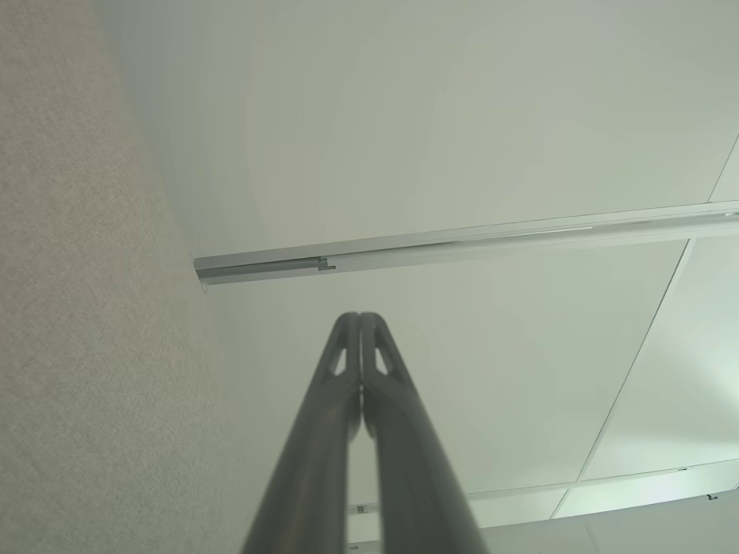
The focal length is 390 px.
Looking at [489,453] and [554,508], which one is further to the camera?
[554,508]

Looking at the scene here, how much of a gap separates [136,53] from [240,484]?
1.868 feet

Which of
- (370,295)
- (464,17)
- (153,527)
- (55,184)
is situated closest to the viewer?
(55,184)

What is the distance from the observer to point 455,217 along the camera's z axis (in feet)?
2.373

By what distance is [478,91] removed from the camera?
600 millimetres

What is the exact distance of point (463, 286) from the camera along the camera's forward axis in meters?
0.815

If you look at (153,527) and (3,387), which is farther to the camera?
(153,527)

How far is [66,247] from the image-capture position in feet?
0.688

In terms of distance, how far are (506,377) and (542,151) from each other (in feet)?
1.864

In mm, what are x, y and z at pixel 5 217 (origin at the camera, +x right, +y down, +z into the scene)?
(-167, -28, 173)

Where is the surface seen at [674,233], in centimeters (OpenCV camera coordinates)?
(59.5, -8.5, 76.0)

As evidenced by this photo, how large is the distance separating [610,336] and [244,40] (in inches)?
37.87

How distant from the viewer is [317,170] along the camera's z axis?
0.645m

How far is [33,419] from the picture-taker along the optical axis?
170 mm

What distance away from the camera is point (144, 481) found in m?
0.247

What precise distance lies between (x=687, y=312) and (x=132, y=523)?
1.112 meters

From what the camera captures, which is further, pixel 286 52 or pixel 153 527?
pixel 286 52

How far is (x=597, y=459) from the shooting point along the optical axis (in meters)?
1.240

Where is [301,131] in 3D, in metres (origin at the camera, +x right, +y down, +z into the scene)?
(-0.105, -0.223, 0.607)

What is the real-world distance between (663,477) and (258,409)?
57.44 inches

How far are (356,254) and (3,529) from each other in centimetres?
64.1

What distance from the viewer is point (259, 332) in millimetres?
830

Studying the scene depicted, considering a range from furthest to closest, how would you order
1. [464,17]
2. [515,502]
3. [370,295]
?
[515,502]
[370,295]
[464,17]
